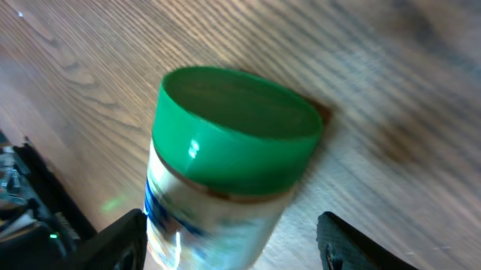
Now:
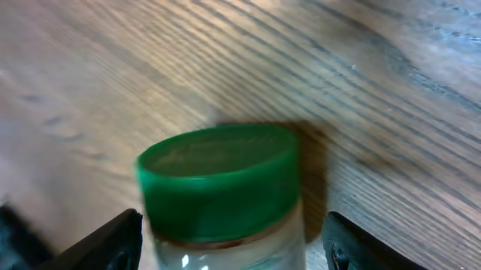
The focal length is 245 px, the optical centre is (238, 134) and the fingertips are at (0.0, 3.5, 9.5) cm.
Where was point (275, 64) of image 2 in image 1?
[290, 22]
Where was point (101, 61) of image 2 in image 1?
[120, 8]
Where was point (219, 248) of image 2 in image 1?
[207, 193]
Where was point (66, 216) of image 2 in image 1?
[79, 160]
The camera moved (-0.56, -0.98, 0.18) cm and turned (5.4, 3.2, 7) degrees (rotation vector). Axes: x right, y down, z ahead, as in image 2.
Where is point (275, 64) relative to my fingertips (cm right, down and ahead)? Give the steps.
Match in image 1: (290, 22)
Lens distortion: small
Without the rotation = (290, 22) rotated by (-5.4, -3.2, -7) degrees = (262, 45)
Disparity in y = 45 - 64 = -19 px
Pixels from centre = 45 - 134 = -89 px
Depth = (focal length × move down - pixels from centre × move ahead) / disparity = (245 × (-0.98) - (-89) × 0.18) / (-19) = (-240.1 - (-16.02)) / (-19) = -224.08 / (-19) = 11.8 cm
Right of the camera = (x - centre x) × depth / focal length = (275 - 238) × 11.8 / 245 = 1.8 cm
Down from the camera = (y - centre y) × depth / focal length = (64 - 134) × 11.8 / 245 = -3.4 cm
From the fingertips = (right, down, depth) - fingertips = (1.8, -3.4, 11.8) - (0.0, 3.5, 9.5) = (1.8, -6.9, 2.3) cm
Would closing now pinch that exact spot? no
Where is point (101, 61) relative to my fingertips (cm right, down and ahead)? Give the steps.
Match in image 1: (120, 8)
Lens distortion: small
Without the rotation = (120, 8) rotated by (-5.4, -3.2, -7) degrees = (95, 48)
Disparity in y = 48 - 61 = -13 px
Pixels from centre = 48 - 134 = -86 px
Depth = (focal length × move down - pixels from centre × move ahead) / disparity = (245 × (-0.98) - (-86) × 0.18) / (-13) = (-240.1 - (-15.48)) / (-13) = -224.62 / (-13) = 17.3 cm
Right of the camera = (x - centre x) × depth / focal length = (101 - 238) × 17.3 / 245 = -9.7 cm
Down from the camera = (y - centre y) × depth / focal length = (61 - 134) × 17.3 / 245 = -5.2 cm
From the fingertips = (right, down, depth) - fingertips = (-9.7, -5.2, 17.3) - (0.0, 3.5, 9.5) = (-9.7, -8.7, 7.8) cm
Would closing now pinch that exact spot? no
